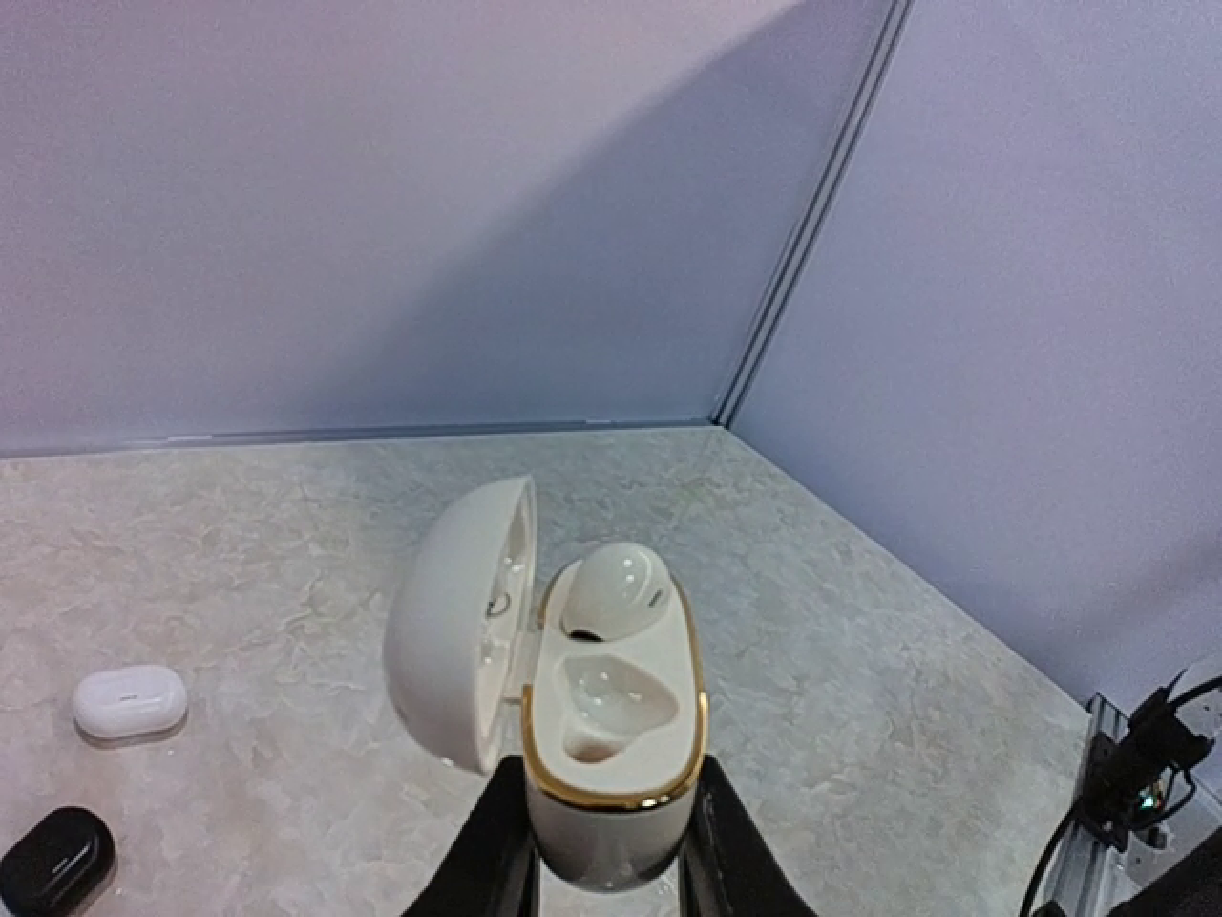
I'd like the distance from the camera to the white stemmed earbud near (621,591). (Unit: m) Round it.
0.09m, roughly.
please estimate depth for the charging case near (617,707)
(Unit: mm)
It's roughly 76mm from the lens.
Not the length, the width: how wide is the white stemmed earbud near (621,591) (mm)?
I'd estimate 13mm.
